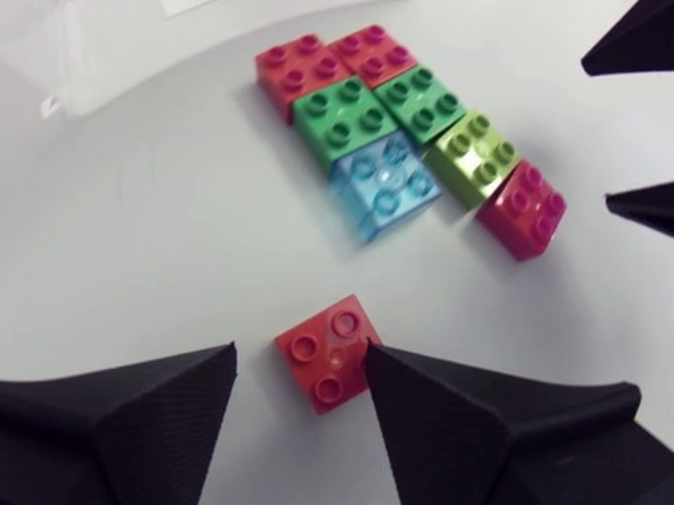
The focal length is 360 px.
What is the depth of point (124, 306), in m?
0.14
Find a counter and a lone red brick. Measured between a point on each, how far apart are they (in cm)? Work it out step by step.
Counter: at (46, 238), depth ≈ 14.3 cm
Lone red brick: at (328, 352), depth ≈ 11.7 cm
Offset across the image ≈ 13.9 cm
Depth offset = 14.3 - 11.7 = 2.6 cm
Straight-line distance = √(offset across the image² + depth offset²) = √(13.9² + 2.6²) = 14.1 cm
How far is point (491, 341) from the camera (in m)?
0.14
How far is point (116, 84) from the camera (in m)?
0.16
